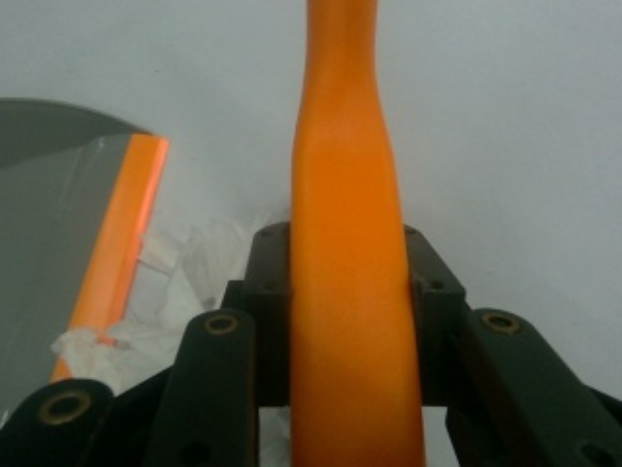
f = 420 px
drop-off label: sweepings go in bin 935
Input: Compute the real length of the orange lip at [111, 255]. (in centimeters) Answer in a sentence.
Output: I make the orange lip at [111, 255] about 9.1 centimeters.
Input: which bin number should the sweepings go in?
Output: the sweepings should go in bin 935.
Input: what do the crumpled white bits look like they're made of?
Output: thin tissue paper
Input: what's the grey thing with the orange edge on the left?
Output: a dustpan
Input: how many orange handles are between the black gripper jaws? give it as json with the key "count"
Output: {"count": 1}
